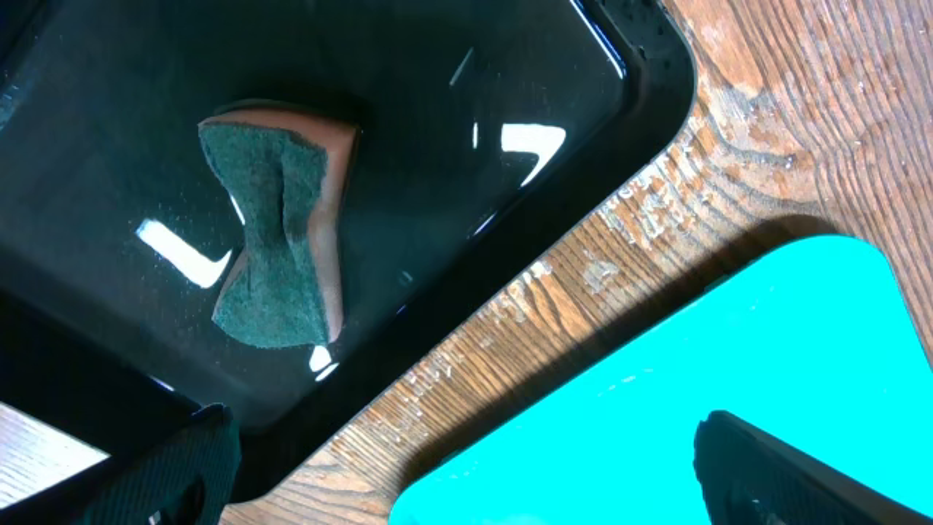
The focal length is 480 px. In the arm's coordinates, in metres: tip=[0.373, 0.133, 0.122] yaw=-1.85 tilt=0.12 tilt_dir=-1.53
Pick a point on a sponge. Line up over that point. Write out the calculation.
Sponge: at (277, 152)
Spot straight below the gripper: (435, 225)
Error right in the picture ~ -0.054 m
Error up in the picture ~ 0.039 m
Picture right, in the arm's axes = (cos(yaw), sin(yaw)) = (cos(-1.85), sin(-1.85)) = (-0.276, -0.961)
Picture up, in the arm's axes = (-sin(yaw), cos(yaw)) = (0.961, -0.276)
Move = error right * picture right + error up * picture up = -0.054 * (-0.276, -0.961) + 0.039 * (0.961, -0.276) = (0.052, 0.041) m
Target = tip + move = (0.373, 0.133) + (0.052, 0.041) = (0.425, 0.174) m
Distance to move = sqrt(0.052**2 + 0.041**2) = 0.066 m
Lined up already (within 0.02 m)? 0.066 >= 0.02, so no
